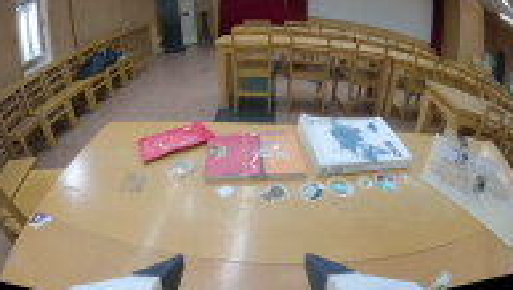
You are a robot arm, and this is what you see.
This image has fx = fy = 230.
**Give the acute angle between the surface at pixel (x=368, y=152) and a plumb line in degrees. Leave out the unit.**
88

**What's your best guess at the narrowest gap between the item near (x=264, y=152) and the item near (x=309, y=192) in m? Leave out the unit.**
0.027

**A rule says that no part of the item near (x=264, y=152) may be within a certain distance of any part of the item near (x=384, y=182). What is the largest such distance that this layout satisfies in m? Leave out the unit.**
0.175

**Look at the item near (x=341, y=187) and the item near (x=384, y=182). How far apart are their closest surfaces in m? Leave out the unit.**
0.072

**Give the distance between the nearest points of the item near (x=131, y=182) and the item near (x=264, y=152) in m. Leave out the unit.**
0.147

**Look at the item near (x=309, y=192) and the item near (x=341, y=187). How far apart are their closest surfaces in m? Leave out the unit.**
0.015

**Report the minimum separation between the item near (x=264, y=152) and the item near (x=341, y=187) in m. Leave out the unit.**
0.060

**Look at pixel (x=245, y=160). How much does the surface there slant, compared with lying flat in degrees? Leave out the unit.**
1

